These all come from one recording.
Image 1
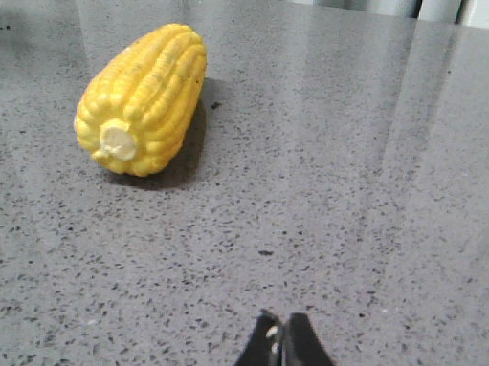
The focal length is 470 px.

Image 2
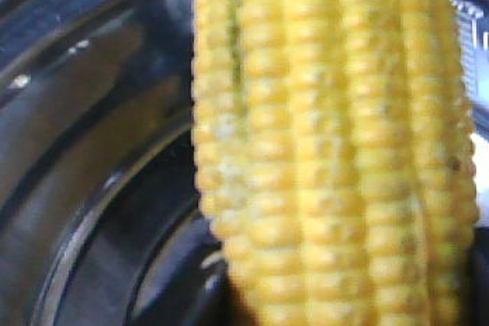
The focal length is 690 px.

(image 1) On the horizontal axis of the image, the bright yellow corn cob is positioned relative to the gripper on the left.
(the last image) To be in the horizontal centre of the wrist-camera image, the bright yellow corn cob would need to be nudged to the left.
